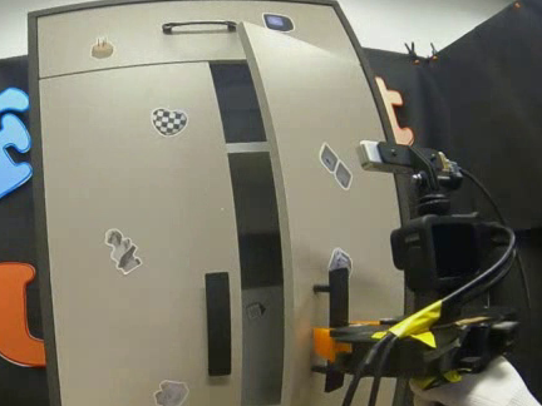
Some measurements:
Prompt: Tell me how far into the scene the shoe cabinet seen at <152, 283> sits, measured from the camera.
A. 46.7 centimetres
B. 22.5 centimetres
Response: A

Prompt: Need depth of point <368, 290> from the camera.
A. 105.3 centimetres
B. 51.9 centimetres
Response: B

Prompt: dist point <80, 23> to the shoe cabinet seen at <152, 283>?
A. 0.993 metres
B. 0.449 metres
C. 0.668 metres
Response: B

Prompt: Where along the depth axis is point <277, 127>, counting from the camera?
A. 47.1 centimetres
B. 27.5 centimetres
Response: A

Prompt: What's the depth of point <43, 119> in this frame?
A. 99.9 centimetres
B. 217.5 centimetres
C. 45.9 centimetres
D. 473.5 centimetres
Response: C

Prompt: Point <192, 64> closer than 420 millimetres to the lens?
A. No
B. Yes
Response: A

